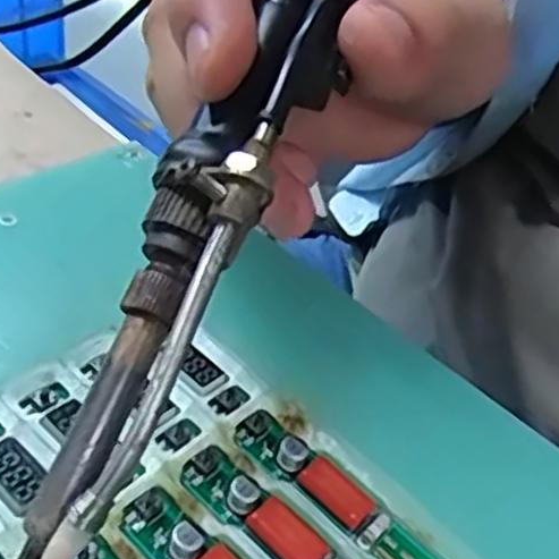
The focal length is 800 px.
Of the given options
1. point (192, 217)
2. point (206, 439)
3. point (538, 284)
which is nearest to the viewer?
point (192, 217)

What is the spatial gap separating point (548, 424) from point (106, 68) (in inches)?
42.19

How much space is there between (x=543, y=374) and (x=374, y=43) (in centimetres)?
13.4

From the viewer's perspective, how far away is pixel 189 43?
15.7 centimetres

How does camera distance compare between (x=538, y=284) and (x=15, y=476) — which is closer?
(x=15, y=476)

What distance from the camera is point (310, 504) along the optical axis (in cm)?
17.6

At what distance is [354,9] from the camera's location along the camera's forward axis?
0.16 m

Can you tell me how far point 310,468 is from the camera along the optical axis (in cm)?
18.1

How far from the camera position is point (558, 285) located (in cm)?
25.6

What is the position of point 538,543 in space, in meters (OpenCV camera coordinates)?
(0.056, 0.057, 0.182)

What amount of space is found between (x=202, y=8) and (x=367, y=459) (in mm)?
105

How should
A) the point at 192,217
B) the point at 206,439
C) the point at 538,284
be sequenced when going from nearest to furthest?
the point at 192,217 → the point at 206,439 → the point at 538,284

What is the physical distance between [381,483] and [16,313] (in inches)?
3.75

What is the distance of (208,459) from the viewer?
179mm

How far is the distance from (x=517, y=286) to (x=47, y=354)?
0.16 metres

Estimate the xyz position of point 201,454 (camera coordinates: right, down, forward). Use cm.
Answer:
(-1.7, 3.8, 17.9)

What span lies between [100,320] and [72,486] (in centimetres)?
6.5

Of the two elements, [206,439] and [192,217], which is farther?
[206,439]

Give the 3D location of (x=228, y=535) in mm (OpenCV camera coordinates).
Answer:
(-10, 51, 165)

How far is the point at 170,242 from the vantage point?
153 mm

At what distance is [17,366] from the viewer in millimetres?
182

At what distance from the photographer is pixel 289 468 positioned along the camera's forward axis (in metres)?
0.18
